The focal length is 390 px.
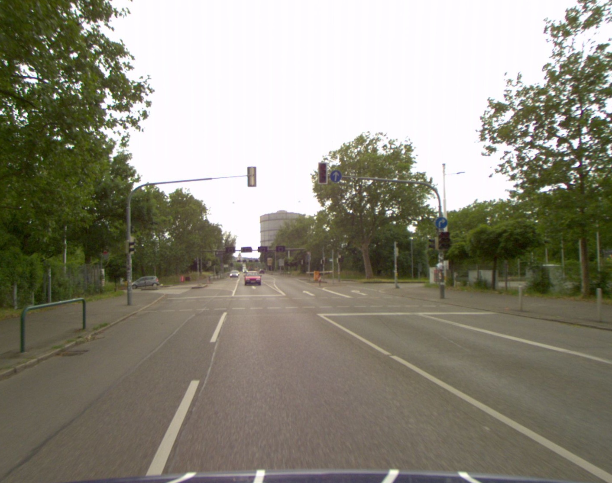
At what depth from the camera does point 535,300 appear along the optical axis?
18.8m

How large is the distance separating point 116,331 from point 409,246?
2232 inches

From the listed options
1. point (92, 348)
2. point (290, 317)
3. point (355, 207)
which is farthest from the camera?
point (355, 207)

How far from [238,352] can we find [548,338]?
25.1 ft

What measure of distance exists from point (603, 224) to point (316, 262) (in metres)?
57.8

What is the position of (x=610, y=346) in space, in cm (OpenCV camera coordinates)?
(666, 236, 944)

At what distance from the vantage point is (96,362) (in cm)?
704

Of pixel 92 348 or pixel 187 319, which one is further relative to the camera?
pixel 187 319

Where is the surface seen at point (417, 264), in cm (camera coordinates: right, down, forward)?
(1694, 376, 6426)

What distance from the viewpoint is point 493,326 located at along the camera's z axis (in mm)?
12230

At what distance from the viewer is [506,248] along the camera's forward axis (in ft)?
69.0

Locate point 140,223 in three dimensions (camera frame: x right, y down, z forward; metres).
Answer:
(-11.55, -1.23, 26.37)

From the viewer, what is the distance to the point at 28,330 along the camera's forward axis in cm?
1020

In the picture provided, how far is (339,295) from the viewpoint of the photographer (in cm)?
2555

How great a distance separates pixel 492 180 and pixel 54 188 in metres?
19.9

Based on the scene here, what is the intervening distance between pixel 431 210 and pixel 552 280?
75.4 feet

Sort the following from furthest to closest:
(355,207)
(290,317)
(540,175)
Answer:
1. (355,207)
2. (540,175)
3. (290,317)

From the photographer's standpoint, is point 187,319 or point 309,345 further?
point 187,319

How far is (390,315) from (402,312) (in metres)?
1.25

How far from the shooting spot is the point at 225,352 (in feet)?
25.7

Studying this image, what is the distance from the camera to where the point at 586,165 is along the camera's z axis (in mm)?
16327

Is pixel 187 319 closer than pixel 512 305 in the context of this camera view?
Yes

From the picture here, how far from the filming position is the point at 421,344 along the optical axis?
9028mm
